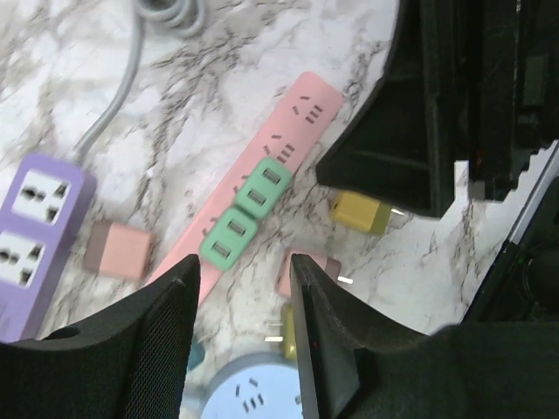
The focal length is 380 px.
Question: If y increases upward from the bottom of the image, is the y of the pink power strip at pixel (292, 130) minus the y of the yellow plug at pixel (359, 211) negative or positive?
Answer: positive

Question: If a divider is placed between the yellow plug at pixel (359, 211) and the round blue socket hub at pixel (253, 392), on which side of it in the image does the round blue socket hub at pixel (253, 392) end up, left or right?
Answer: left

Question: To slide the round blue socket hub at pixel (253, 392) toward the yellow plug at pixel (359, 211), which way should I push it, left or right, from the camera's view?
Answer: right

